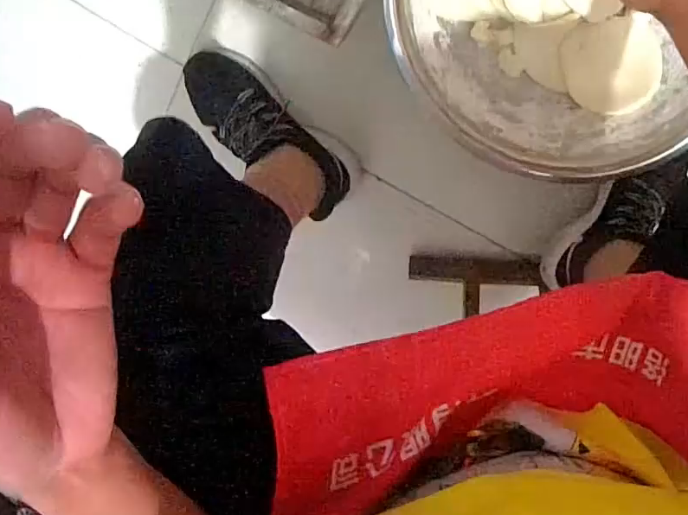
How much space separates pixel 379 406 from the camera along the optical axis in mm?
374

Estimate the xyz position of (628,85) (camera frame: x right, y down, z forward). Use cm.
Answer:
(32.9, -20.1, 53.1)

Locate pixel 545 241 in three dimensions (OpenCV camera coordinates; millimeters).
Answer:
(260, -19, 650)

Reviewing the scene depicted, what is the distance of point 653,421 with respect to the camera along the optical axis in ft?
1.212

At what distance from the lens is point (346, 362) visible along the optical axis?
368mm

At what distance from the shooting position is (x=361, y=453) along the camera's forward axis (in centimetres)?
37.0

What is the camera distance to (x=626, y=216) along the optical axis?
1.771 ft

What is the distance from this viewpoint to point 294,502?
328 mm

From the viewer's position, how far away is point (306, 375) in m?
0.351

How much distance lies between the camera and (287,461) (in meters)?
0.327

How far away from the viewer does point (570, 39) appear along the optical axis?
0.503 metres
